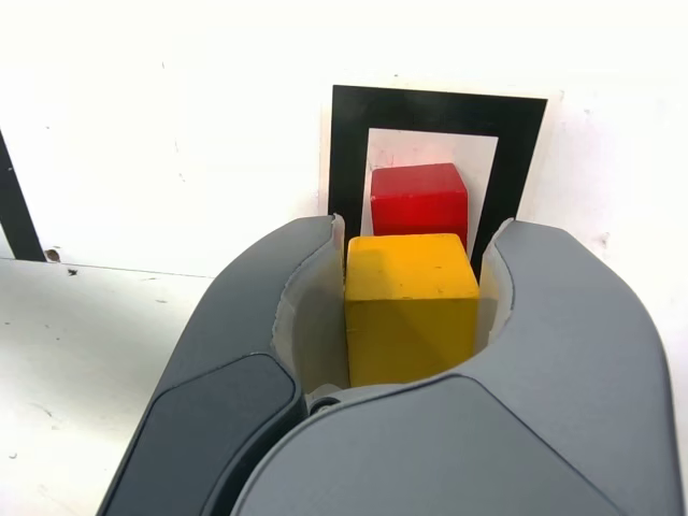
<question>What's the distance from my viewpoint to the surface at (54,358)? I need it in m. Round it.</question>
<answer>Somewhere near 0.29 m.</answer>
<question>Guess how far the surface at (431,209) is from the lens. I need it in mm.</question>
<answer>Looks like 176 mm.</answer>
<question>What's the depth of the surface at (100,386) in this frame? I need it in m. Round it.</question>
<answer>0.30 m or so.</answer>
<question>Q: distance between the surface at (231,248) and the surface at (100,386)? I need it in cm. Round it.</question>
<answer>Approximately 16 cm.</answer>
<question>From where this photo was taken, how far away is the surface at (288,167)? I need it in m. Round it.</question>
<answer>It's 0.21 m away.</answer>
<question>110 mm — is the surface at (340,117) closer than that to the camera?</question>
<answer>No</answer>
